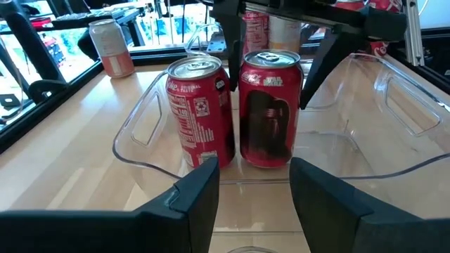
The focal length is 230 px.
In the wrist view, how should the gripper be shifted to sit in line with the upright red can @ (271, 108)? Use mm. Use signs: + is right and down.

(31, 0)

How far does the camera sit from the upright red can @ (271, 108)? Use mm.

215

